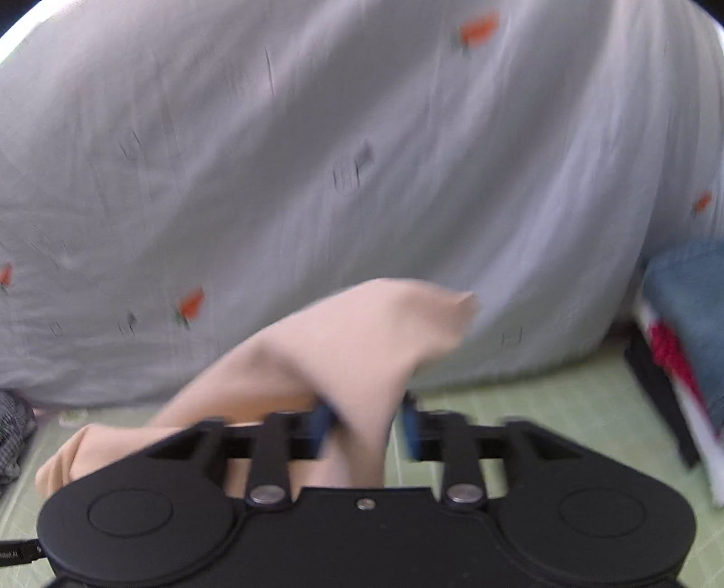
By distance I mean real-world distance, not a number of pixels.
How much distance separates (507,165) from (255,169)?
0.912 feet

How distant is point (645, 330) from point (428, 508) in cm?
49.0

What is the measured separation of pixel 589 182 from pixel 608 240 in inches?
3.11

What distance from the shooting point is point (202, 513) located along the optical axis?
4.6 cm

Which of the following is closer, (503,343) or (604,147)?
(604,147)

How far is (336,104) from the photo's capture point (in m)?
0.301

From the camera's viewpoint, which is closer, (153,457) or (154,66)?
(153,457)

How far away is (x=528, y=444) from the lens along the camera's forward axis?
73mm

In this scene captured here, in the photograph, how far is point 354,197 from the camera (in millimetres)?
351

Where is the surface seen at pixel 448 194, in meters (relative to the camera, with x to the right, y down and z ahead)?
(0.086, -0.131, 0.344)

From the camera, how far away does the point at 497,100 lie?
28.3 centimetres

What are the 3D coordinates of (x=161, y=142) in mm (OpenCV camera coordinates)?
(-251, -209, 312)

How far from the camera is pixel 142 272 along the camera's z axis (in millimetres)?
395

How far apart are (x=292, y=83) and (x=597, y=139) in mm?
340

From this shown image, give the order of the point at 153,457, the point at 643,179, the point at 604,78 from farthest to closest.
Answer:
the point at 643,179
the point at 604,78
the point at 153,457

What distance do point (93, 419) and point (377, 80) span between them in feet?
2.395

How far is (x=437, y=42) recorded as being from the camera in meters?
0.262

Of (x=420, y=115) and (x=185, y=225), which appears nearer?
(x=420, y=115)

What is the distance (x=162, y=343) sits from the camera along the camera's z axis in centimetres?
45.2

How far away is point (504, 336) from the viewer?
0.403 m

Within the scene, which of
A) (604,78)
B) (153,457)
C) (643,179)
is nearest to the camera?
(153,457)

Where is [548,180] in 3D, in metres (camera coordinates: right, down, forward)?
(0.201, -0.150, 0.316)

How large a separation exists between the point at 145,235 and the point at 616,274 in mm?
621
